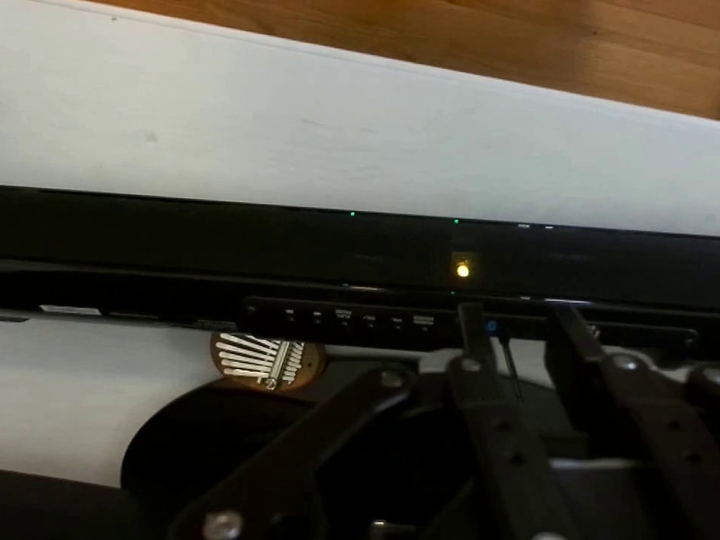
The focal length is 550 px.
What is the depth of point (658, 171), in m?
0.330
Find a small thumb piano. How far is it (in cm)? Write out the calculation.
Pixel: (266, 362)
Edges: (210, 356), (321, 371)
Size in pixels = sqrt((321 - 210)^2 + (371 - 356)^2) = 112 px
Actual size: about 6.8 cm
Distance = focal length * actual size / size in pixels = 550 * 6.8 / 112 = 33.4 cm
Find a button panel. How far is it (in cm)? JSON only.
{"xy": [355, 318], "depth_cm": 26.5}
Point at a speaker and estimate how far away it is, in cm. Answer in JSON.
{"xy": [221, 234], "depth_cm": 28.6}
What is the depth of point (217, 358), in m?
0.333
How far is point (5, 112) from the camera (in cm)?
34.0
